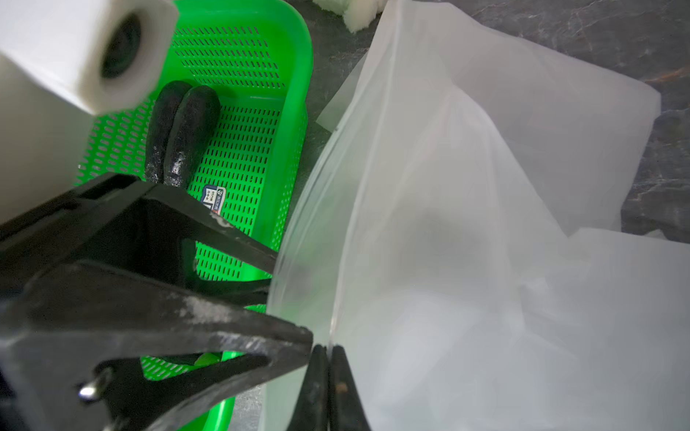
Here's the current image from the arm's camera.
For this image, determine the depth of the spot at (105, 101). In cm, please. Depth: 5.7 cm.
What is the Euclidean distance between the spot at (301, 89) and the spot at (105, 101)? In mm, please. My estimate is 145 mm.
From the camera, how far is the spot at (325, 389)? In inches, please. That's 2.8 in.
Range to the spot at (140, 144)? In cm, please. I'd estimate 29.5 cm.
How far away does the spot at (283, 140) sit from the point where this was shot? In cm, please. It's about 18.3 cm away.
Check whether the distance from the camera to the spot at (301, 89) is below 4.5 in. no
